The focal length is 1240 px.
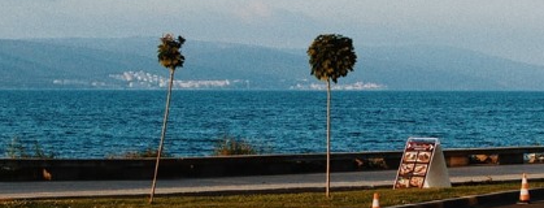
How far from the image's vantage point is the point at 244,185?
87.9 feet

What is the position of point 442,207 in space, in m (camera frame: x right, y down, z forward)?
(2.86, 1.74, 20.79)

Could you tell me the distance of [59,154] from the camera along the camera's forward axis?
198 ft

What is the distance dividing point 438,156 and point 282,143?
4833cm

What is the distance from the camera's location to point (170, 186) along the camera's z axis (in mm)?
26223

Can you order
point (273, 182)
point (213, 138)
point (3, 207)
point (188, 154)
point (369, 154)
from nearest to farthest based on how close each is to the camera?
point (3, 207)
point (273, 182)
point (369, 154)
point (188, 154)
point (213, 138)

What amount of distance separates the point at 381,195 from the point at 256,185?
5.22 m

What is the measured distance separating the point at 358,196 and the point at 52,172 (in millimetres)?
8857

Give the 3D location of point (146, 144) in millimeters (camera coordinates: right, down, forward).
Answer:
(-7056, 2295, 70256)

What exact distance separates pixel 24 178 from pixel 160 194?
17.6 ft

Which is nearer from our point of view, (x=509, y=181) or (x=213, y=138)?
(x=509, y=181)

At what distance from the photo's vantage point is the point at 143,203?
20.4 meters

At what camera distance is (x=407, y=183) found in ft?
81.9

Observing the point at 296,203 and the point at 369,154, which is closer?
the point at 296,203

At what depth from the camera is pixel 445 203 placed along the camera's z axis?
68.8 feet

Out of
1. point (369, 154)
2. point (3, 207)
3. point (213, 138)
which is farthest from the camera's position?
point (213, 138)

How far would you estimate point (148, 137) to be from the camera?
79378mm

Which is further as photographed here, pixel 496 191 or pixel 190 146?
pixel 190 146

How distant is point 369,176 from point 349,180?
159 cm

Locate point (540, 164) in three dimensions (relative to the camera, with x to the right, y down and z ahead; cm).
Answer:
(801, 180, 3664)

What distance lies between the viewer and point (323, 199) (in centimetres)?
2143

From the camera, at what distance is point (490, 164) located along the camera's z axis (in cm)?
3614

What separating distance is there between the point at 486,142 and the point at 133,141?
2113 centimetres
